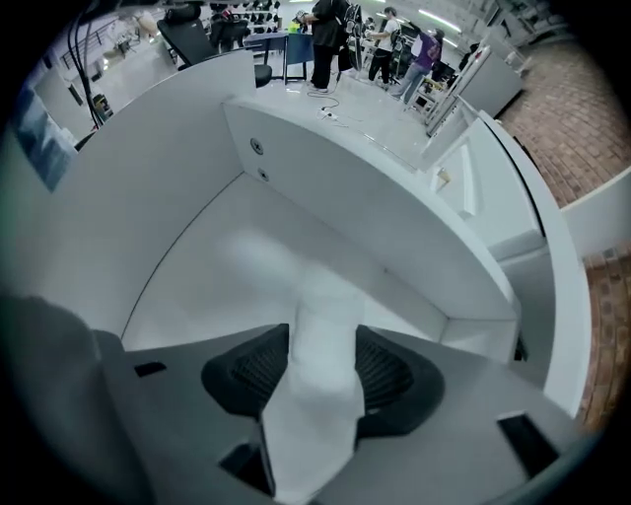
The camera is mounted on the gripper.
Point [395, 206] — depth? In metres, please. about 0.076 m
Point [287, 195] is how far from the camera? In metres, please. about 0.138 m
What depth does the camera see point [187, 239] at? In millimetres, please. about 120 mm
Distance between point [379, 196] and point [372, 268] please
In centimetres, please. about 7.1 cm
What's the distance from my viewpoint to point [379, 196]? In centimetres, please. about 7.9 cm
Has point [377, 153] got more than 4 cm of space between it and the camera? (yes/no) yes
